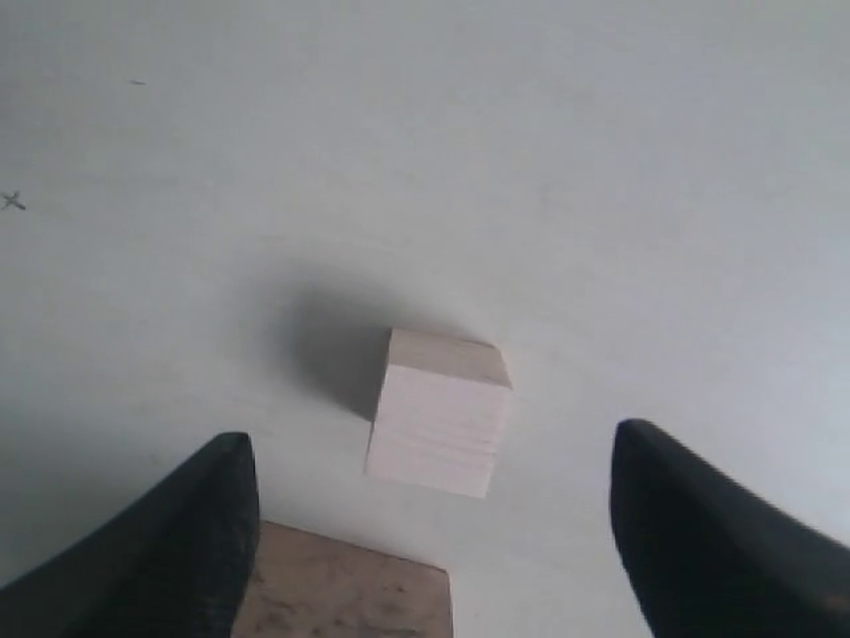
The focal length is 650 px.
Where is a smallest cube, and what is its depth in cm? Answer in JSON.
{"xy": [441, 418], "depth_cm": 20.8}
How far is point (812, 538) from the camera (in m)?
0.078
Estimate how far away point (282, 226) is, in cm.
23.4
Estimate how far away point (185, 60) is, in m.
0.222
